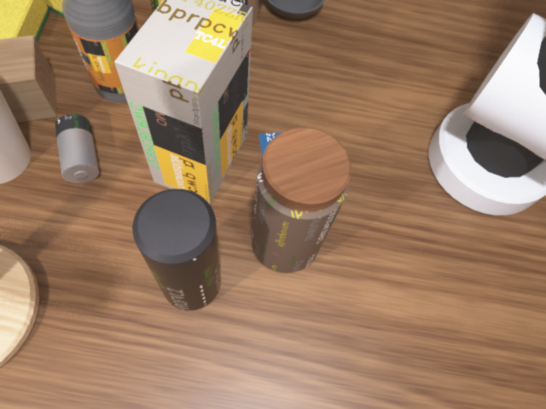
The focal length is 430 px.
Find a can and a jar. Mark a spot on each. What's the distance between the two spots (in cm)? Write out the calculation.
Can: at (180, 246), depth ≈ 26.9 cm
Jar: at (298, 197), depth ≈ 27.9 cm
Gap in the image plane ≈ 8.0 cm
Depth gap = 27.9 − 26.9 = 1.0 cm
Distance = √(gap in the image plane² + depth gap²) = √(8.0² + 1.0²) = 8.1 cm
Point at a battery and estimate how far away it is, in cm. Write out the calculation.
Location: (76, 149)
Opposite edges: (72, 114), (81, 182)
Size in pixels = √((81 − 72)² + (182 − 114)²) = 69 px
Actual size ≈ 6.7 cm
Depth = focal length × actual size / size in pixels = 430 × 6.7 / 69 = 41.8 cm
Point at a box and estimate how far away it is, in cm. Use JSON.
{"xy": [190, 90], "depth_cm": 28.6}
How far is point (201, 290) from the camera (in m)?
0.337
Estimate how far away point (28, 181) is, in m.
0.427
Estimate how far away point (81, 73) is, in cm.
49.3
